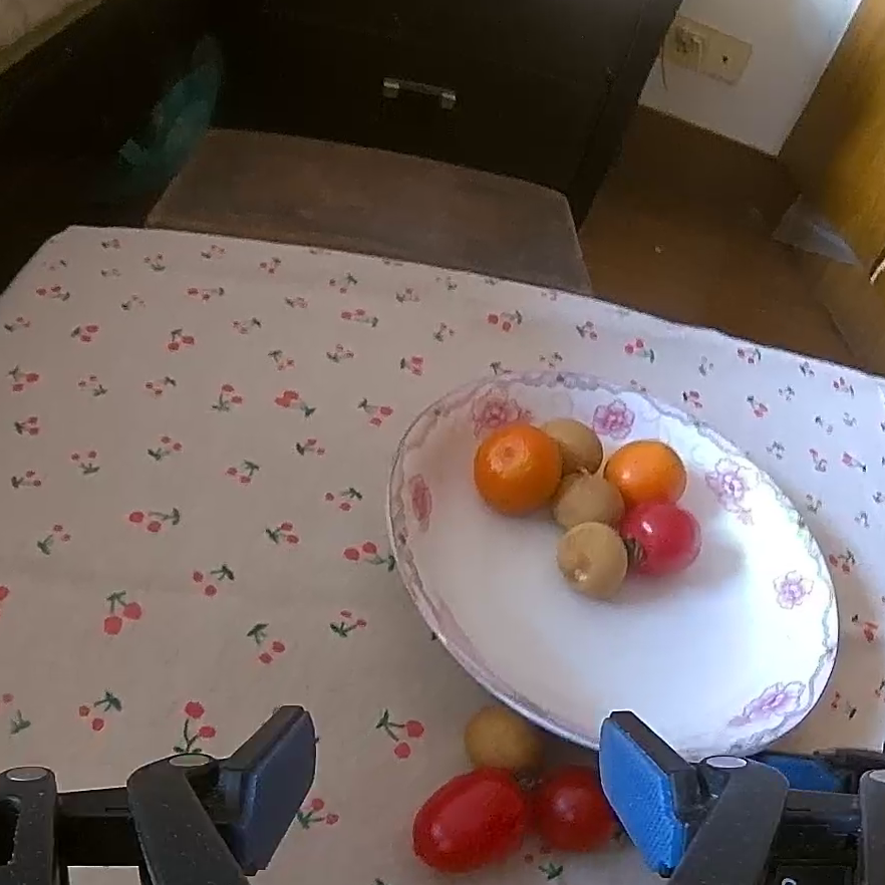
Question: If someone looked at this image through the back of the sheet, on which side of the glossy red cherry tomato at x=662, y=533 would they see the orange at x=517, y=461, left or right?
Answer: right

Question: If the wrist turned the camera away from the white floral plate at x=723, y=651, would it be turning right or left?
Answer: left

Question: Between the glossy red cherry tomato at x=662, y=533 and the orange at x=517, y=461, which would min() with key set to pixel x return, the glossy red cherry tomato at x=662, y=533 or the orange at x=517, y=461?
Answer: the orange

